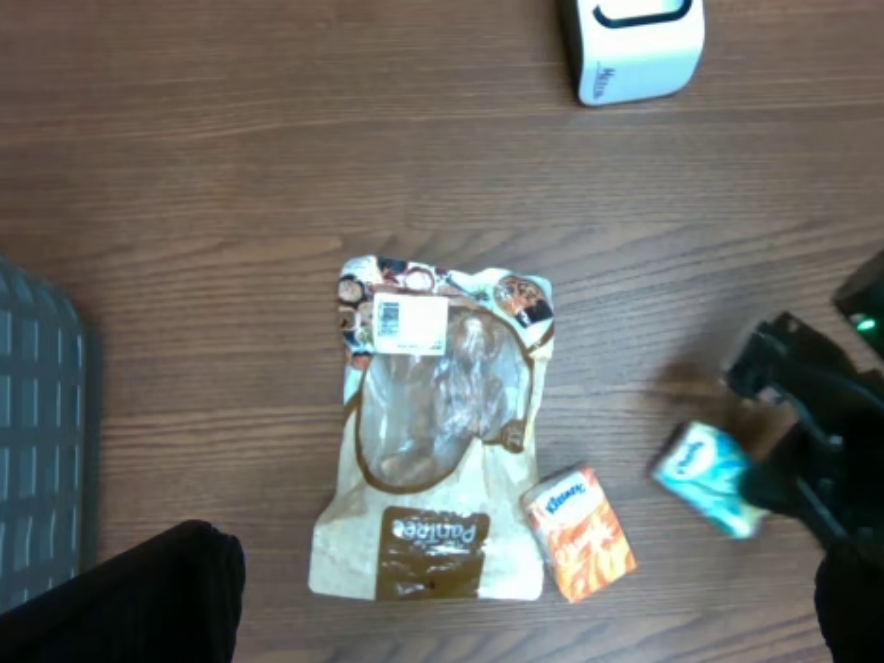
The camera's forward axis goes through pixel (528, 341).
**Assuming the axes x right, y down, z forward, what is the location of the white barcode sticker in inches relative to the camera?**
(-3.1, -0.7, 16.1)

